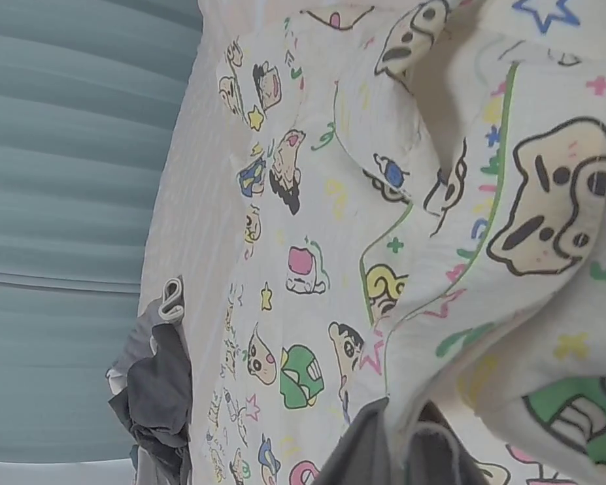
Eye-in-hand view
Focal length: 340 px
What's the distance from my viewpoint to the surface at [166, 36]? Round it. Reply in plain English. The surface at [166, 36] lies at roughly 121 cm from the camera.
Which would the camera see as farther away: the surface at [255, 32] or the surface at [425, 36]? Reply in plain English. Of the surface at [255, 32] and the surface at [425, 36], the more remote from the camera is the surface at [255, 32].
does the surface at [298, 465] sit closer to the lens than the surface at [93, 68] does Yep.
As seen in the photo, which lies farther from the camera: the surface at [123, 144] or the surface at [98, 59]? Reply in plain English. Of the surface at [123, 144] and the surface at [98, 59], the camera is farther from the surface at [123, 144].
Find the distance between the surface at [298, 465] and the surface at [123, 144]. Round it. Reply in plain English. Measured in 3D, the distance from the surface at [298, 465] to the surface at [123, 144] is 146 cm.
